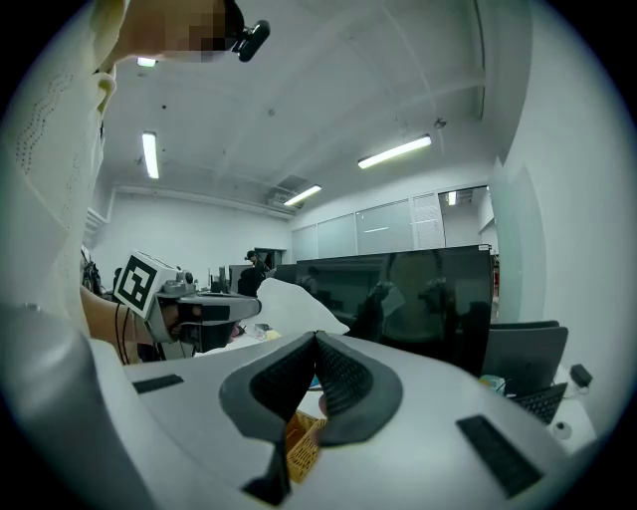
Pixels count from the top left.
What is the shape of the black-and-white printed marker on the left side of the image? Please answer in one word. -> Square
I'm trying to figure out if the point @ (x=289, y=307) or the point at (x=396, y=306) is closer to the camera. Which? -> the point @ (x=289, y=307)
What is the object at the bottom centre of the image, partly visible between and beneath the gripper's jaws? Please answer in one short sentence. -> It is a yellowish-brown basket.
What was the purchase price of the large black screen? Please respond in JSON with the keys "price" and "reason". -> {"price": null, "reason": "The purchase price cannot be determined from the photo."}
